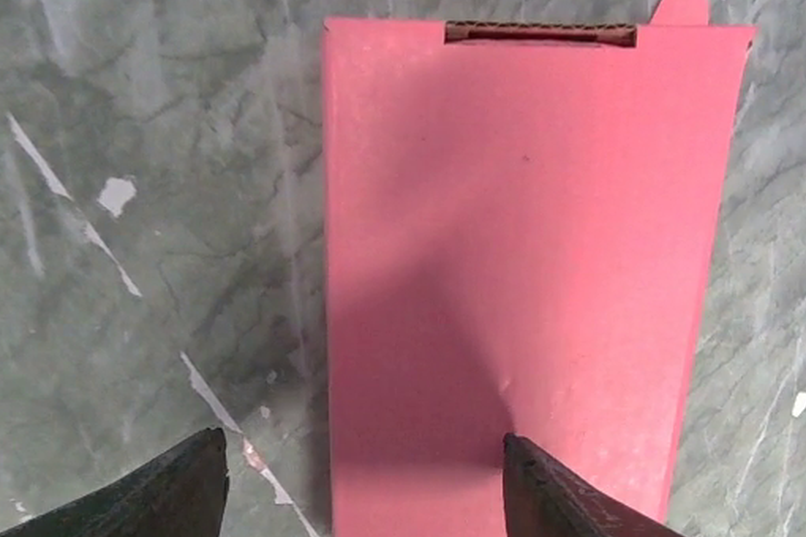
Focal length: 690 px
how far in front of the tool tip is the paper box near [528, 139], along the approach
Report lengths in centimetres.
The paper box near [528, 139] lies ahead of the gripper tips, along the gripper axis, by 3.4 cm.

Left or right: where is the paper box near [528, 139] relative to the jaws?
Measured against the claw, the paper box near [528, 139] lies right.

